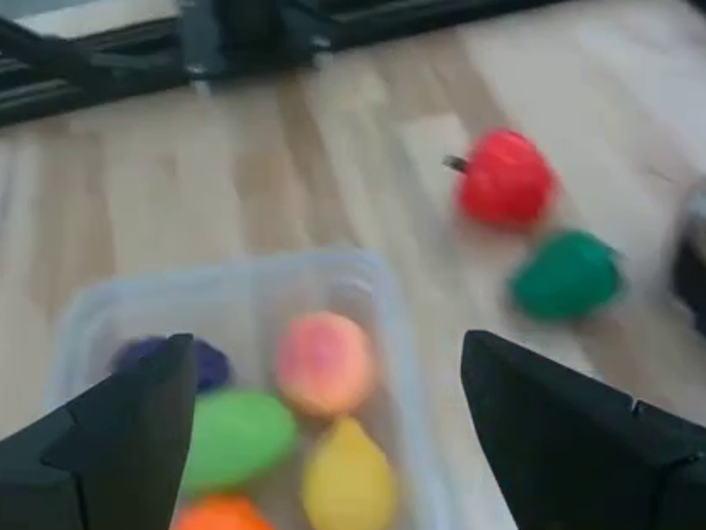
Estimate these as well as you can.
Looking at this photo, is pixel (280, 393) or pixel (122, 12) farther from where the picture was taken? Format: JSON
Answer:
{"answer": "pixel (122, 12)"}
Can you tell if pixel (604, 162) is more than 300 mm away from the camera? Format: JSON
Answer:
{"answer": true}
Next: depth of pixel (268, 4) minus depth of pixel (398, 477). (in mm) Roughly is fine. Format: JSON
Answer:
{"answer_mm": 161}
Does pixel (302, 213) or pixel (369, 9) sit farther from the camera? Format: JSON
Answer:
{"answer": "pixel (369, 9)"}
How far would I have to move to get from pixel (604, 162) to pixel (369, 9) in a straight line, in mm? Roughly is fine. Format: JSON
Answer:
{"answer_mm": 242}
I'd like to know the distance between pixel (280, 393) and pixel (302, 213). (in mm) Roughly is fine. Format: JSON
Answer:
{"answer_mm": 134}
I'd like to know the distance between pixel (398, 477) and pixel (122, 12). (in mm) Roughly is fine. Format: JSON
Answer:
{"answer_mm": 521}
